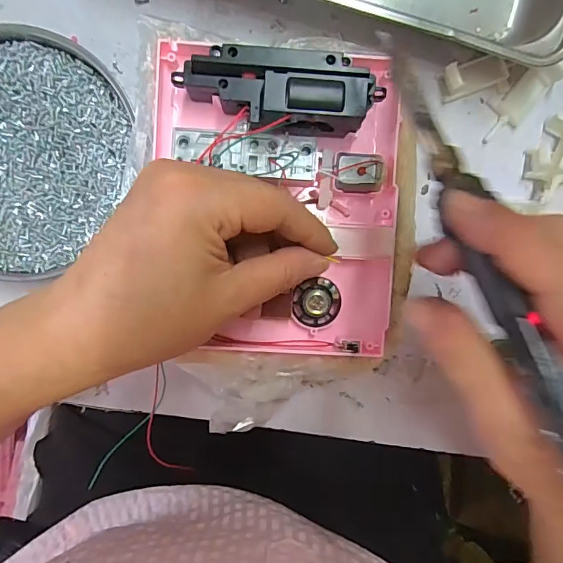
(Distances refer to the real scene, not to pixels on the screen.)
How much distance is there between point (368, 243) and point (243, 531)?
0.580 feet

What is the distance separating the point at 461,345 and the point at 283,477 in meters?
0.32

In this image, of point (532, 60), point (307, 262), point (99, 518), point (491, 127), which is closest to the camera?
point (307, 262)

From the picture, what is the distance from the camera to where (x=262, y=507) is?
27.6 centimetres

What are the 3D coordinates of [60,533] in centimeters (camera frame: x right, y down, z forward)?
(-15.5, 17.7, 31.7)

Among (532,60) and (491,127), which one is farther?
(491,127)

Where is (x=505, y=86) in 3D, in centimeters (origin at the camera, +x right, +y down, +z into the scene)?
(14.0, -12.2, 28.1)

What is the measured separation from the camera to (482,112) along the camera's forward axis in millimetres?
284

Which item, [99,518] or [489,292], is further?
[99,518]

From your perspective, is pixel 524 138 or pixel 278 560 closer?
pixel 278 560

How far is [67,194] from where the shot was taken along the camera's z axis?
0.877 ft

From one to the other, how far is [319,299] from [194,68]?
0.14 meters

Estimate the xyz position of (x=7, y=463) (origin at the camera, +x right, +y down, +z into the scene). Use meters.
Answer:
(-0.363, 0.241, 0.595)

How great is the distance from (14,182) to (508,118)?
302 mm

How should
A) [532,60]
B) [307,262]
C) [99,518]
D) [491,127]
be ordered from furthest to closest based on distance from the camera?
[99,518], [491,127], [532,60], [307,262]

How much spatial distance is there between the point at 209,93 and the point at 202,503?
0.822 ft

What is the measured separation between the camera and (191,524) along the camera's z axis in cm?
27.1

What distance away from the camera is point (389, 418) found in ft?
0.97

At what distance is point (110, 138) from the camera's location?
0.858ft

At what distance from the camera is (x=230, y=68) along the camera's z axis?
0.23 meters

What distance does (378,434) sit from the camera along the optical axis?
29.6 centimetres

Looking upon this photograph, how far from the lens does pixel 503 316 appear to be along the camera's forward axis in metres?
0.16

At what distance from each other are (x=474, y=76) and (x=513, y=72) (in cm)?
2.4
